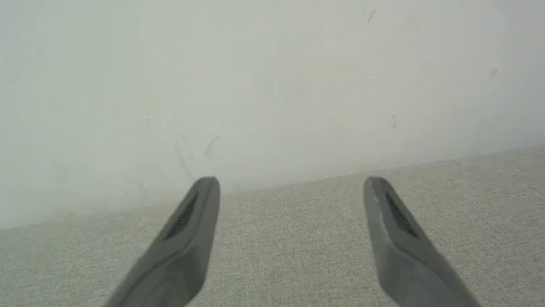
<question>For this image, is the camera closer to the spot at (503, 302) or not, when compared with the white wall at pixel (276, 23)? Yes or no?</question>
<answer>Yes</answer>
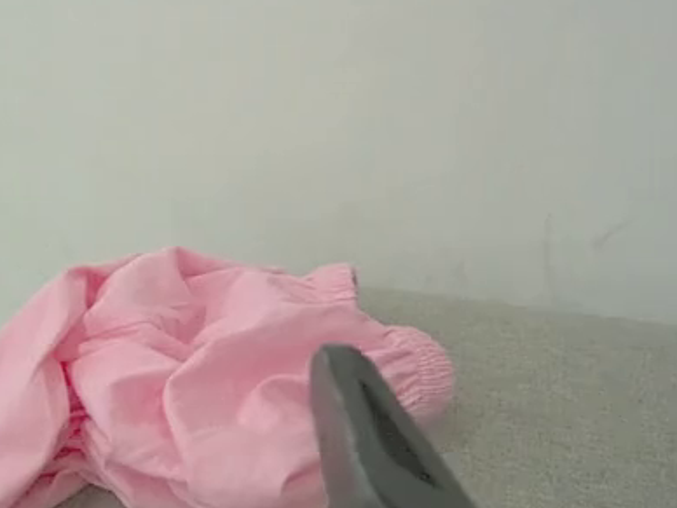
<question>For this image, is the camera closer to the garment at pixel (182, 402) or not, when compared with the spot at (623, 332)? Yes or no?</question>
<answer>Yes</answer>
